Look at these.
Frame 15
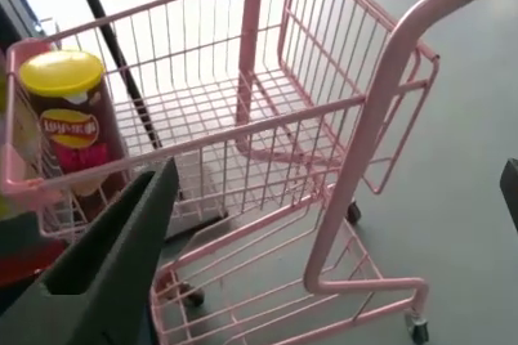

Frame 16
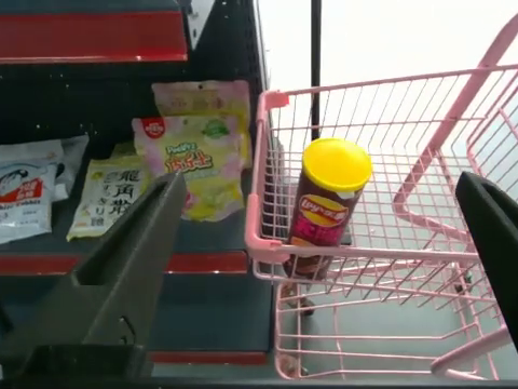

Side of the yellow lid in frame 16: right.
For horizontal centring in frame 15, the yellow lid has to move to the right.
